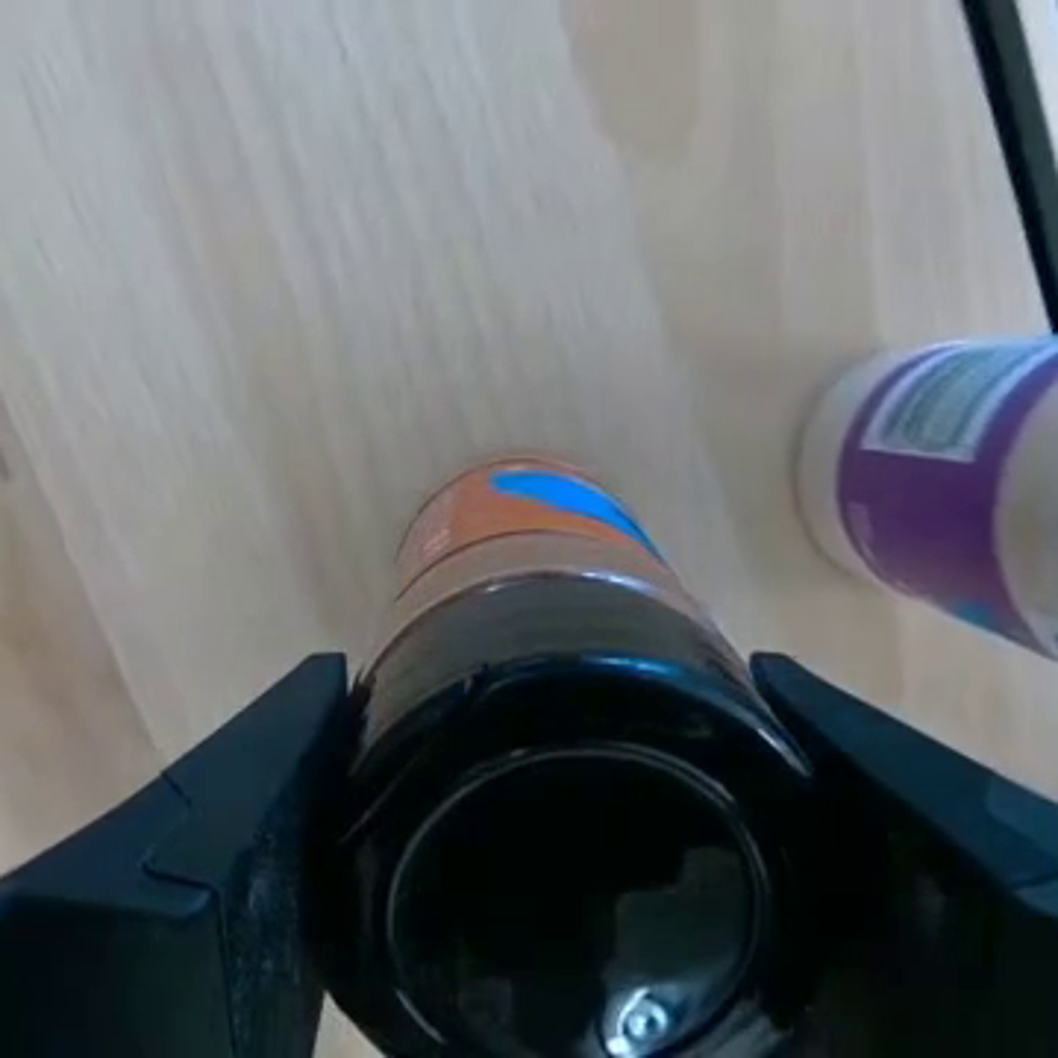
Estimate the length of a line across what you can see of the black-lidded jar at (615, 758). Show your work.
Physical size ≈ 3.5 cm
Edge pixels: (359, 755), (803, 761)
Size in the image = √((803 - 359)² + (761 - 755)²) = 444 px
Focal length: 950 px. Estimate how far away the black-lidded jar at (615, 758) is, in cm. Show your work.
Depth = focal length · physical size / size in the image = 950 · 3.5 / 444 = 7.5 cm
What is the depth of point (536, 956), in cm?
7.4
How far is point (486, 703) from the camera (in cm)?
7.3
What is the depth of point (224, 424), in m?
0.184
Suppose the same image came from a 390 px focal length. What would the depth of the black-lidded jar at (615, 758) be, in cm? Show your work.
Depth = focal length · physical size / size in the image = 390 · 3.5 / 444 = 3.1 cm
